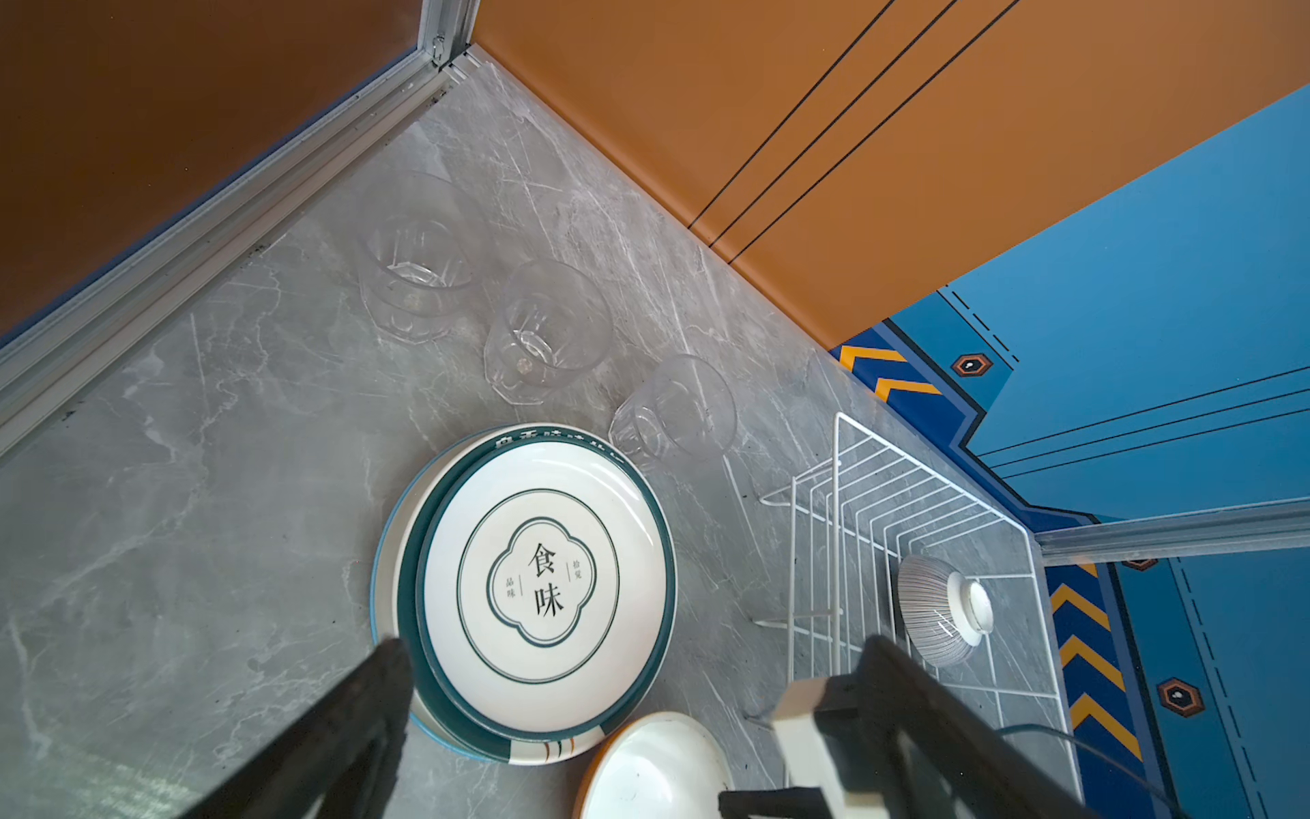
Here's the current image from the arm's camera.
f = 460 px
Teleop here, how wide is the plate at (x=548, y=507) so I can set the jaws? -> 18.2 cm
How wide is the white ribbed-line bowl at (x=943, y=601) from the gripper's point of view? -> 9.2 cm
what is distance of the plate at (x=548, y=507) to the camera -> 33.6 cm
